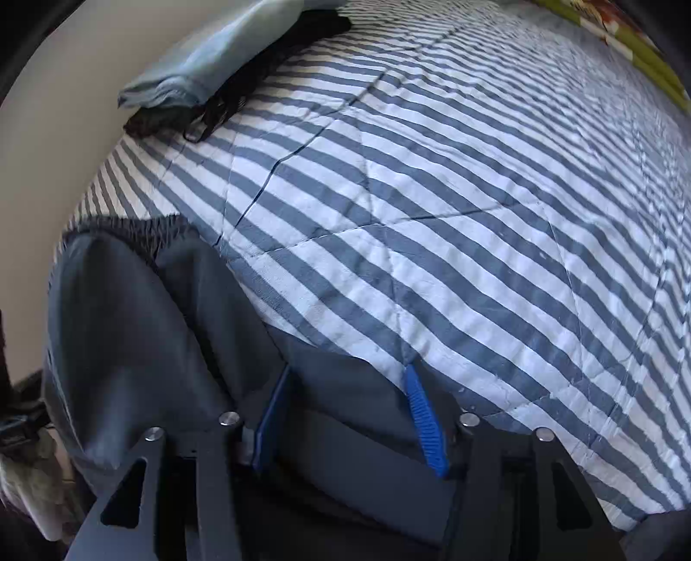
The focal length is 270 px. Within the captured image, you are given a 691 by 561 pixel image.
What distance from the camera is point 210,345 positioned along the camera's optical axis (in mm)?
121

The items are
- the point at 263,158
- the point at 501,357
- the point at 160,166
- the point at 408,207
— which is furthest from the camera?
the point at 160,166

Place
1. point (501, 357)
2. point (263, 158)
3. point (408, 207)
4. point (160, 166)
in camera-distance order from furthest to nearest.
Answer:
1. point (160, 166)
2. point (263, 158)
3. point (408, 207)
4. point (501, 357)

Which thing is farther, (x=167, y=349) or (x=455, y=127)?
(x=455, y=127)

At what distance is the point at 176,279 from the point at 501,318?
0.175 m

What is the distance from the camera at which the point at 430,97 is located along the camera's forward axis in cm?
15.3

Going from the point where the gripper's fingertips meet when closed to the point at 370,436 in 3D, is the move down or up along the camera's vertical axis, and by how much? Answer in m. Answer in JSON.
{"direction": "down", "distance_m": 0.026}

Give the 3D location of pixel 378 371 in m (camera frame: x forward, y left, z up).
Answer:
(0.116, -0.015, -0.033)

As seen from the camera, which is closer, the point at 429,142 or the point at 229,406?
the point at 229,406

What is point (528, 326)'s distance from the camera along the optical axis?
0.348 ft

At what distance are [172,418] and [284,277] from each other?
93 mm

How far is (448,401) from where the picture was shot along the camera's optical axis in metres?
0.085

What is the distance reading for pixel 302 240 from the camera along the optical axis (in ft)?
0.458

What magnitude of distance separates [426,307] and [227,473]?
0.102 m

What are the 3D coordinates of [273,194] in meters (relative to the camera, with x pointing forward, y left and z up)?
(0.151, 0.045, 0.064)

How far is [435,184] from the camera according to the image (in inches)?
5.25

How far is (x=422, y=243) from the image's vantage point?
0.414ft

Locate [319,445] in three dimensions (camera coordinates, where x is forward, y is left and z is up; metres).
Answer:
(0.102, 0.011, -0.063)

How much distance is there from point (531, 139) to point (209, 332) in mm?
241

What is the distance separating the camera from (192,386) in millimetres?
108

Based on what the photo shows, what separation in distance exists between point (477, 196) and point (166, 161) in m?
0.277

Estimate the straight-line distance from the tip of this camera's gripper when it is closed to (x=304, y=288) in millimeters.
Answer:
47

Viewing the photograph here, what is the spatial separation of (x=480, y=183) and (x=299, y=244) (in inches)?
4.29

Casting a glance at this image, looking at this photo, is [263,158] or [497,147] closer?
[497,147]

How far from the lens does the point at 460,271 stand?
11.9 centimetres

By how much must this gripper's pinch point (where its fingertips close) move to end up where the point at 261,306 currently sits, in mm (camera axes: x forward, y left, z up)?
(7, 46, 32)

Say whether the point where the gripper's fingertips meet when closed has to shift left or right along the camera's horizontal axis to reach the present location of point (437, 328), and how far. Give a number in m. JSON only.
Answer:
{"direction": "right", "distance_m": 0.040}
